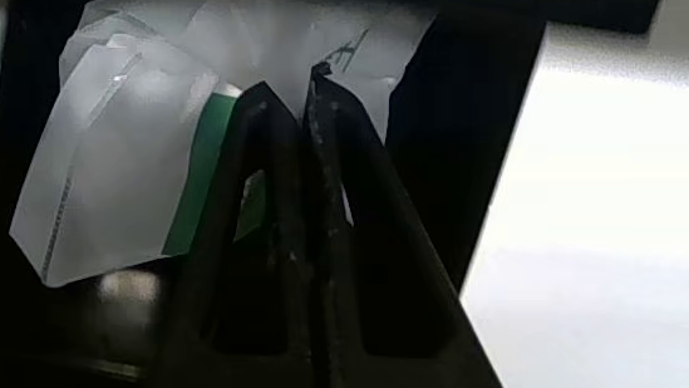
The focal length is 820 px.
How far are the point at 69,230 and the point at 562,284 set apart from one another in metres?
0.231

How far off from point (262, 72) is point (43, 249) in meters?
0.056

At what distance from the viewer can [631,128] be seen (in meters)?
0.316

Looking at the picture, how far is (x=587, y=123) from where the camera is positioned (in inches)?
12.34

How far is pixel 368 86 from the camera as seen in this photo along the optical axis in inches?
5.43

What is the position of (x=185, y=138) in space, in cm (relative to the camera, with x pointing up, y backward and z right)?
(1.0, -13.9, -2.8)

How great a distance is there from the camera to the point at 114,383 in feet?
0.663

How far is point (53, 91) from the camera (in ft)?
0.523

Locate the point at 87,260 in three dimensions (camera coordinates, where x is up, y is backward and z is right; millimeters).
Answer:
(-13, -151, -49)

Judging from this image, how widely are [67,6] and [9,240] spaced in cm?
6.2

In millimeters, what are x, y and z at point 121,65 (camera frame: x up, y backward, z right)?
(22, -135, -39)

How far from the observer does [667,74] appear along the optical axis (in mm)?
308

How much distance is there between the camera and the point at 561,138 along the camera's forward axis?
314 millimetres

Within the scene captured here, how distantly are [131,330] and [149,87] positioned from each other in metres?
0.085

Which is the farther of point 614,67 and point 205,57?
point 614,67

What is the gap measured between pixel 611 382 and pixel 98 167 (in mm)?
262

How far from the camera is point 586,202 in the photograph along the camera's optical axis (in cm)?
32.4

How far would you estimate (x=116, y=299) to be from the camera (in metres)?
0.195

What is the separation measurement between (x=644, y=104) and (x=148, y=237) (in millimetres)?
223
